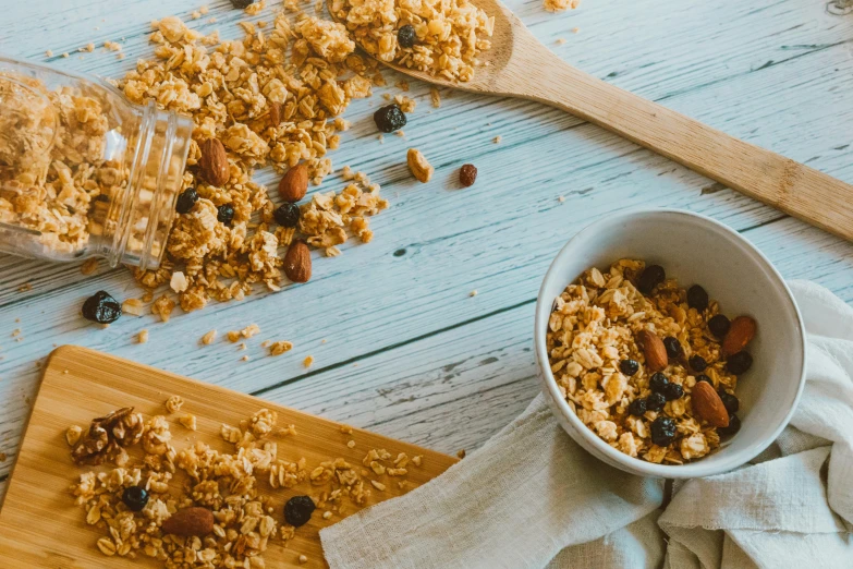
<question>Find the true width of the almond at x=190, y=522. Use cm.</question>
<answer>around 1.2cm</answer>
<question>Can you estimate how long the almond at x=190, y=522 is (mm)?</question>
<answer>around 22mm</answer>
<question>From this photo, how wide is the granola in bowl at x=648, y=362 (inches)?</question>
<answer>around 3.7in</answer>
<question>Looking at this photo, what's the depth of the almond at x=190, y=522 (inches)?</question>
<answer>around 20.5in</answer>
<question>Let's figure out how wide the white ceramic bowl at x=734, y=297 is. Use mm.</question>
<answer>around 117mm</answer>
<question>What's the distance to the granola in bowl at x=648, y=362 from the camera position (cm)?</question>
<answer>around 51.4cm</answer>
